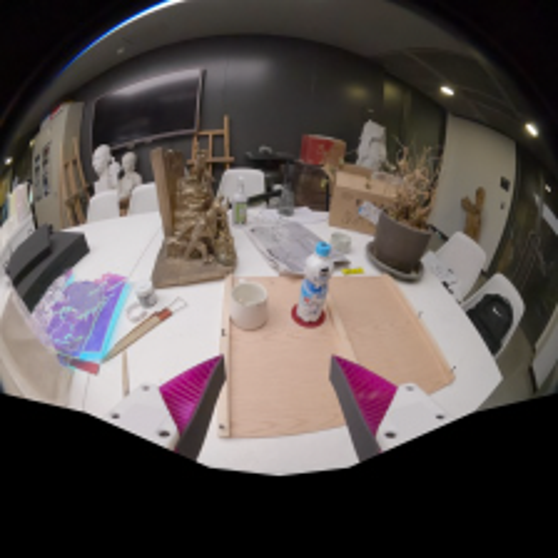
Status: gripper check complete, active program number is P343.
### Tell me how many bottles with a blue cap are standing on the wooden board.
There is one bottle with a blue cap on the board.

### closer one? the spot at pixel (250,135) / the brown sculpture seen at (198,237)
the brown sculpture seen at (198,237)

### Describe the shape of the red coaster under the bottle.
The red coaster is round and flat.

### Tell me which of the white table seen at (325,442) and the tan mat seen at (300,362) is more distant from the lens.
the tan mat

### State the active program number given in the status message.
The active program number is P343.

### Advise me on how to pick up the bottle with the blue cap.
Grip it gently around the middle of its body and keep it upright as you lift.

